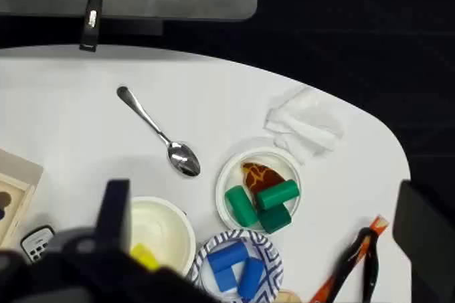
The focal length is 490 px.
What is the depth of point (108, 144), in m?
0.74
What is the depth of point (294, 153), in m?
0.81
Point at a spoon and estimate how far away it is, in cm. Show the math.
Location: (182, 156)
Edges: (127, 87), (195, 176)
Size in the image = sqrt((195 - 127)**2 + (176 - 87)**2) = 112 px
Physical size ~ 17.5 cm
Depth = focal length * physical size / size in the image = 490 * 17.5 / 112 = 76.6 cm
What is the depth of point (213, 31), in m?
1.54
